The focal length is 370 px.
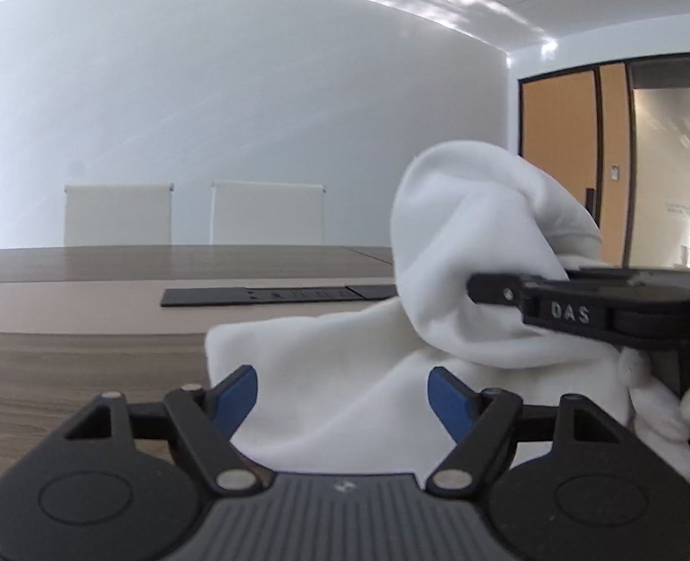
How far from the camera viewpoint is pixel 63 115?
1.771m

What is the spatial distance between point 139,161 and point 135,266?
1981mm

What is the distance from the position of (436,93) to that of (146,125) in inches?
85.08

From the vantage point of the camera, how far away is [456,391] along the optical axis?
11.5 cm

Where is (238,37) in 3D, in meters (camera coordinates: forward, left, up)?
(2.068, 0.713, 1.643)

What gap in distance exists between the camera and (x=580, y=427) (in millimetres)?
77

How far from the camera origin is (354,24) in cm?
230.9

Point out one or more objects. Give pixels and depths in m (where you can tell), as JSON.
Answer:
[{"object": "white sweatshirt", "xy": [345, 381]}, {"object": "wooden worktop", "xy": [45, 371], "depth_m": 0.208}]

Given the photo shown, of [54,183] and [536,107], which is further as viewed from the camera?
[536,107]

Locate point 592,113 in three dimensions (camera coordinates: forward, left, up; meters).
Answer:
(2.307, -1.991, 1.346)

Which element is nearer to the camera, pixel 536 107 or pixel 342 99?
pixel 342 99

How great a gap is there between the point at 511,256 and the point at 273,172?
7.876 feet

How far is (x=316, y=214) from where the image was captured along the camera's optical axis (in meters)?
1.333

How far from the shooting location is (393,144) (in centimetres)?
265.6

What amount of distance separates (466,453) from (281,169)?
2.516 meters

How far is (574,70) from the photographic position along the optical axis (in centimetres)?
240.1

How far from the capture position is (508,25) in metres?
2.494

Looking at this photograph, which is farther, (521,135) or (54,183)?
(521,135)
